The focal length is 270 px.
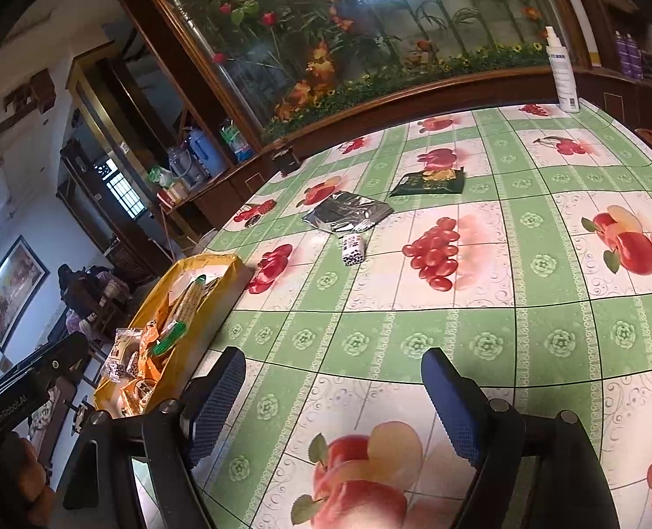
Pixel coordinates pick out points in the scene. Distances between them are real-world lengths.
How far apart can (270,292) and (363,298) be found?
0.405 feet

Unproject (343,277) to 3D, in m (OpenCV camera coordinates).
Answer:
(0.017, 0.013, 0.265)

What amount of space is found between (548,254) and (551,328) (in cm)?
6.9

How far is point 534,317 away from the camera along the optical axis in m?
0.14

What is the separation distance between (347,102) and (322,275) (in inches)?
46.28

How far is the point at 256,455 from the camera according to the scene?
161 mm

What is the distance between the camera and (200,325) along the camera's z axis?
11.02 inches

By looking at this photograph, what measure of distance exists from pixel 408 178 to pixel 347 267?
0.503 feet

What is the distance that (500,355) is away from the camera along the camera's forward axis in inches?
5.36

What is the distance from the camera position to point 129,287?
11.508 ft

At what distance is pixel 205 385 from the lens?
0.276 ft

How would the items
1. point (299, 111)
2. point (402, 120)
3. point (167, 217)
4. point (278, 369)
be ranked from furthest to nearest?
point (167, 217)
point (299, 111)
point (402, 120)
point (278, 369)

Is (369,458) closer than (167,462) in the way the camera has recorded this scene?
No

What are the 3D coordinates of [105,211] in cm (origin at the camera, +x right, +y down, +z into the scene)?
(-297.4, -75.9, 273.7)

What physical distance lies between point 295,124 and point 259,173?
1.201ft

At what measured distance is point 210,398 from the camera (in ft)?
0.26

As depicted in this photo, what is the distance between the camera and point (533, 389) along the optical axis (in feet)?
0.36

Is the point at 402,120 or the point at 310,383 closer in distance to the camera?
the point at 310,383

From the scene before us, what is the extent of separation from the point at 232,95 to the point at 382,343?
62.40 inches

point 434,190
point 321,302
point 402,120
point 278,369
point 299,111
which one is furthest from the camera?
point 299,111

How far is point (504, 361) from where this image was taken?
13.2 cm

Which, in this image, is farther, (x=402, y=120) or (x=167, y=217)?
(x=167, y=217)

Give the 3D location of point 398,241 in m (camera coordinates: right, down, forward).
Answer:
(0.071, -0.023, 0.263)
